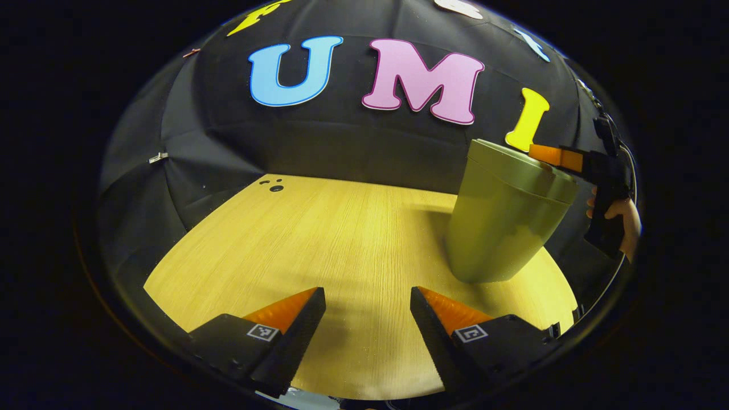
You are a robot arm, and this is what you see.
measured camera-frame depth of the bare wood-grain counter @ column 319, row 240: 419 millimetres.
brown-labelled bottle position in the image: Not in this picture.
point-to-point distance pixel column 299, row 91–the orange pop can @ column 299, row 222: Can't see any orange pop can.
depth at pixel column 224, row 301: 221 millimetres.
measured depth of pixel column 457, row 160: 539 millimetres.
